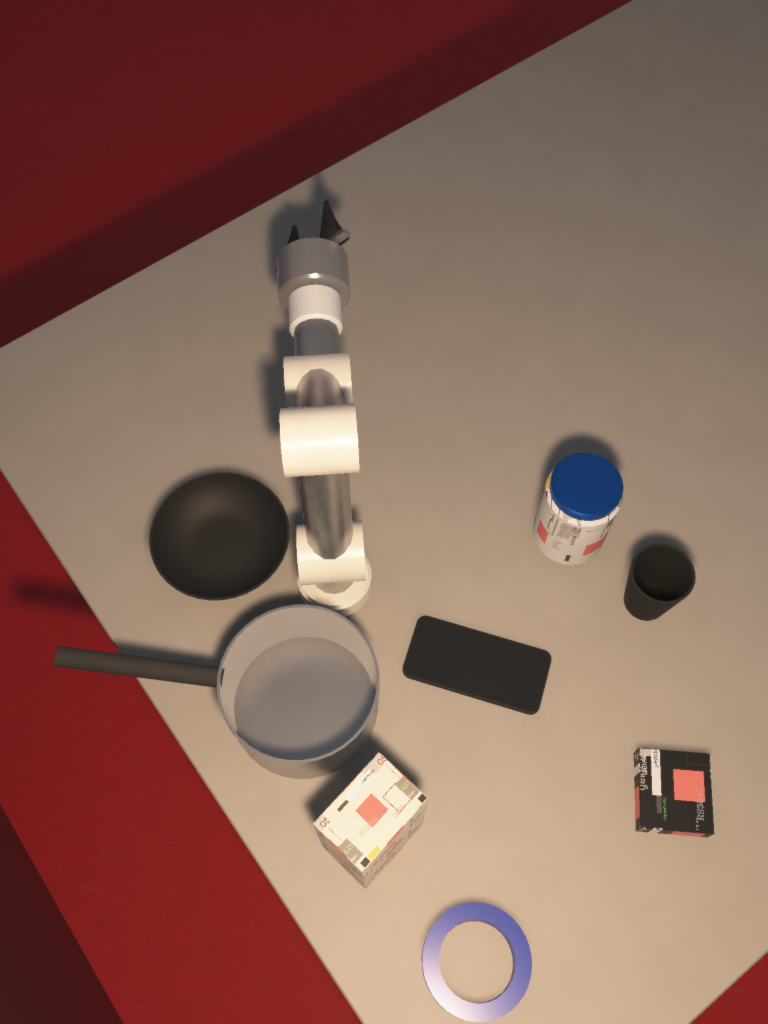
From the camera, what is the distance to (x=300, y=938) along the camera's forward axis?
1722 millimetres

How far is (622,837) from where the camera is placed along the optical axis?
42.16 inches

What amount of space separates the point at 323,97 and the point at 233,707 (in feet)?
6.402

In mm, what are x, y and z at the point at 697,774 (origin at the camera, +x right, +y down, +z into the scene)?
(335, 280, 1073)

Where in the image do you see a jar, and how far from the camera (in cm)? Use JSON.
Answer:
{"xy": [577, 508], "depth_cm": 109.1}

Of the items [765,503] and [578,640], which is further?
[765,503]

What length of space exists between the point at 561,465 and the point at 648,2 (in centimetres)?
96.9

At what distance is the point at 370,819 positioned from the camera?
0.924m

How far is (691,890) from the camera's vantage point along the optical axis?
1.048 metres

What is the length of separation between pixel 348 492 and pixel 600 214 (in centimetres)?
68.1

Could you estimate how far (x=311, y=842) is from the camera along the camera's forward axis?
106.9 cm

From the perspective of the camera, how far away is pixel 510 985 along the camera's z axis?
0.987m

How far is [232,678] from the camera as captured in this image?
3.638 feet

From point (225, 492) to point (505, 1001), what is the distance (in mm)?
641

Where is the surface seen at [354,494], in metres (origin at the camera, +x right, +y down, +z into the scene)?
(-0.037, -0.022, 1.249)

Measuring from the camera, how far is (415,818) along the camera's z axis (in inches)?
38.07

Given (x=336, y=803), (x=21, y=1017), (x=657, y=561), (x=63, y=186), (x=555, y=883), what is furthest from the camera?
(x=63, y=186)

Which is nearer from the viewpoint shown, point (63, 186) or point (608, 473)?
point (608, 473)
